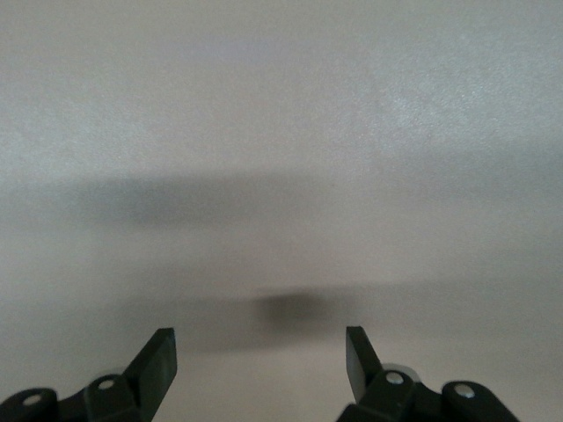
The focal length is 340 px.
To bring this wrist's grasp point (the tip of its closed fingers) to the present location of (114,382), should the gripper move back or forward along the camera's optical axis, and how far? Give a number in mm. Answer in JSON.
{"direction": "back", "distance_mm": 56}

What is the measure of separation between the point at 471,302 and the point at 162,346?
171 millimetres

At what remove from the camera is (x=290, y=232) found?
19.8 centimetres

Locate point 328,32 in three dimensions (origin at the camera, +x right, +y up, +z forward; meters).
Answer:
(0.024, 0.095, 0.179)

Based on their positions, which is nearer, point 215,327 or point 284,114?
point 284,114

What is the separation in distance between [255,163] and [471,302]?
15.0cm

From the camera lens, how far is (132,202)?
202 mm

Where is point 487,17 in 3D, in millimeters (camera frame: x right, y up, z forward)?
(105, 100, 173)

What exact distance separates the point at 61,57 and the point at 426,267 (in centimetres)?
24.0

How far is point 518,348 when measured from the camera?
201 mm

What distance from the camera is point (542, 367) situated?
20.2 centimetres

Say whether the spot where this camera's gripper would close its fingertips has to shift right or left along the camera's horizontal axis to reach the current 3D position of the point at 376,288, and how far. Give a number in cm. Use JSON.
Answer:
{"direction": "right", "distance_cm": 6.5}

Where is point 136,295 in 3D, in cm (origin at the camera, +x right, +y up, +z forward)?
(-9.2, -5.2, 21.1)

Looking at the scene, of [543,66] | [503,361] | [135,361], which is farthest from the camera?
[503,361]

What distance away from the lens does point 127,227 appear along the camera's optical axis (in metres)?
0.204

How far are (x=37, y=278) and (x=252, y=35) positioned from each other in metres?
0.198

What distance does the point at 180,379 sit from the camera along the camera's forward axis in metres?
0.219

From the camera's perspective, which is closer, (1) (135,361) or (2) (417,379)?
(1) (135,361)

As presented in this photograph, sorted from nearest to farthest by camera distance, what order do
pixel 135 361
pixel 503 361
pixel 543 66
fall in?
pixel 135 361 < pixel 543 66 < pixel 503 361

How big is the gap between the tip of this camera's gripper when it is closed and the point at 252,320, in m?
0.046

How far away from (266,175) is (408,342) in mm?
132

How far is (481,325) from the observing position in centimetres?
20.0

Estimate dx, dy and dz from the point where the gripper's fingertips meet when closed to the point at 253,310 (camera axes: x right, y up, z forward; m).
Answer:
(-0.007, 0.000, 0.044)

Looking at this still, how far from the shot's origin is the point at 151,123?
0.634 feet

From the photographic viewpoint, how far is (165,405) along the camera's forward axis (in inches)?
8.77

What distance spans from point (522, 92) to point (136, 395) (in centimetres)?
22.5
